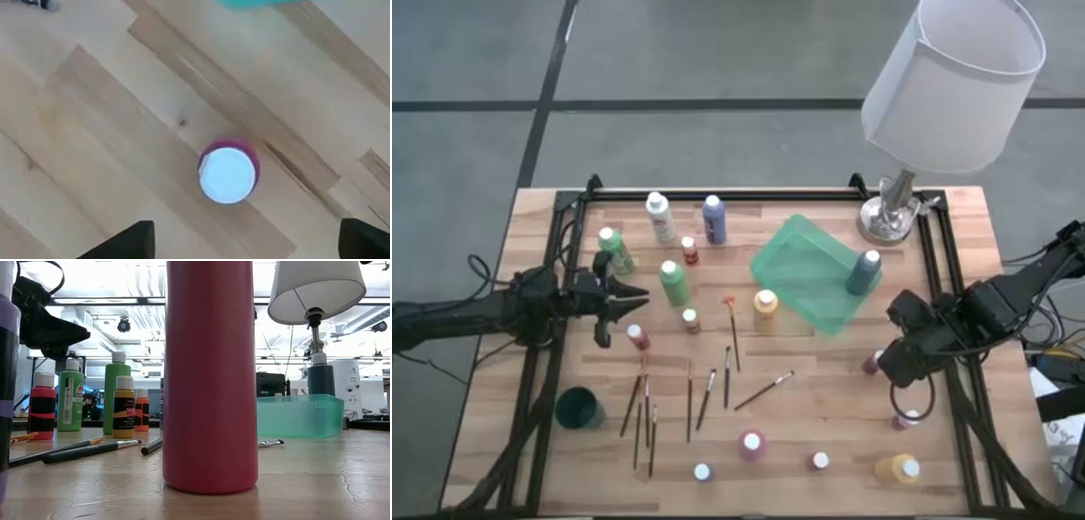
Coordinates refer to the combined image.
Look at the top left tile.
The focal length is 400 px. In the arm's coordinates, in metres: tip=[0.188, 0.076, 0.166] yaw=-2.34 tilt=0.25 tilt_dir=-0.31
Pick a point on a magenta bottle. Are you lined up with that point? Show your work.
Magenta bottle: pixel (227, 172)
Spot straight below the gripper: (262, 167)
Offset right in the image ≈ -0.015 m
Offset up in the image ≈ 0.009 m
Image right, in the arm's axes = (cos(yaw), sin(yaw)) = (cos(-2.34), sin(-2.34)) = (-0.696, -0.718)
Image up, in the arm's axes = (-sin(yaw), cos(yaw)) = (0.718, -0.696)
Move = offset right * image right + offset up * image up = -0.015 * (-0.696, -0.718) + 0.009 * (0.718, -0.696) = (0.017, 0.005) m
Goal = tip + move = (0.188, 0.076) + (0.017, 0.005) = (0.205, 0.081) m
Length of the move = sqrt(0.017^2 + 0.005^2) = 0.018 m
Lined up (within 0.02 m)? 0.018 < 0.02, so yes
